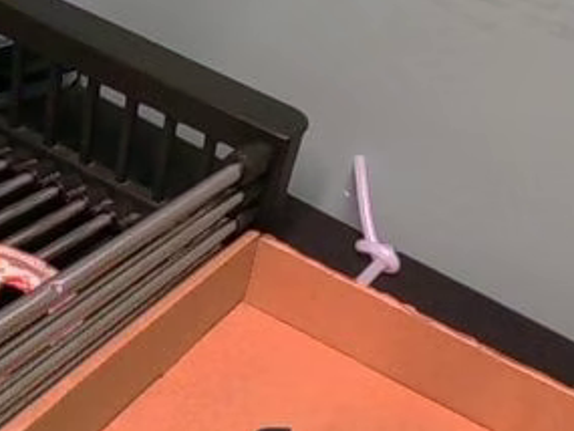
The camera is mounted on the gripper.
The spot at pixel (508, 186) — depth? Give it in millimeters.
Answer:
about 422 mm
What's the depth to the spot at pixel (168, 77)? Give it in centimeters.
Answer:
about 38.1 cm
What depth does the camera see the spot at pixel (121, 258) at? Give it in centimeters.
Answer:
about 28.9 cm
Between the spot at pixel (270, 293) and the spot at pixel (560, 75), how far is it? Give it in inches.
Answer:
about 7.1 in
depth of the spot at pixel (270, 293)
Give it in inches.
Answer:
about 15.2 in
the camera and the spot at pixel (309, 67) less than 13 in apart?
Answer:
no
